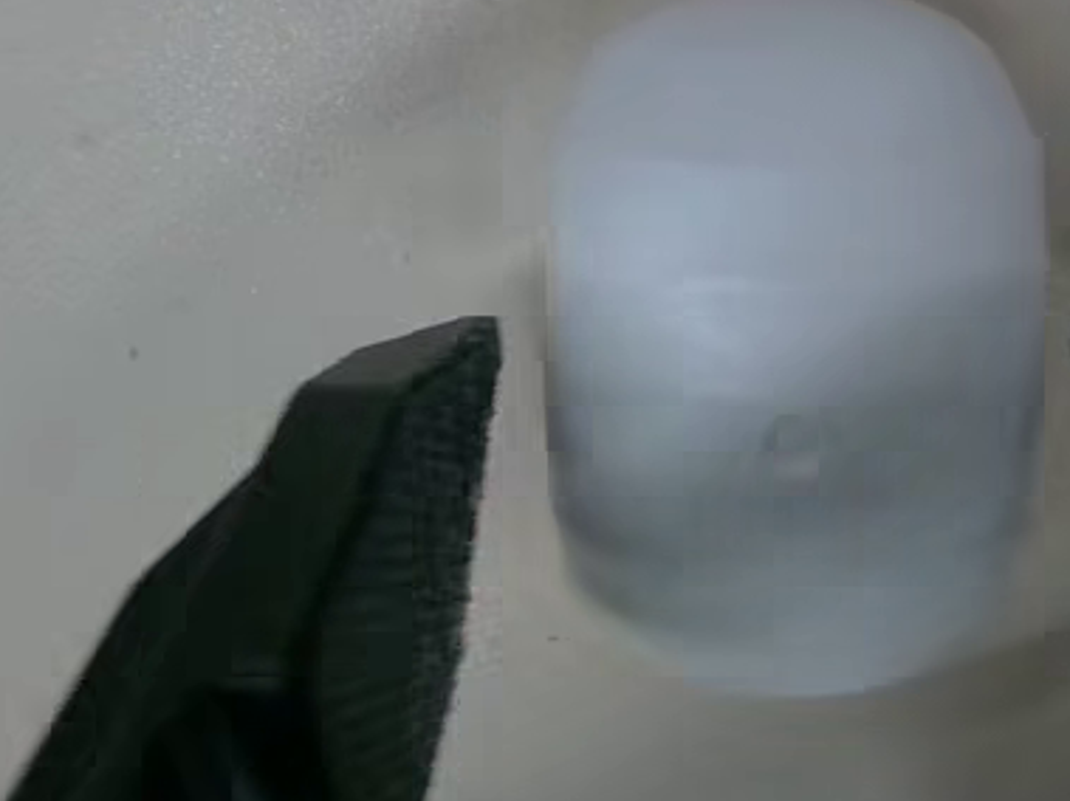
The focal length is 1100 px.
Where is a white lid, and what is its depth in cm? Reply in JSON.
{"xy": [791, 241], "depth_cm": 8.0}
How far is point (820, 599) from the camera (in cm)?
8.5
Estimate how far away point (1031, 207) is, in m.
0.090
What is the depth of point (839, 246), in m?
0.081
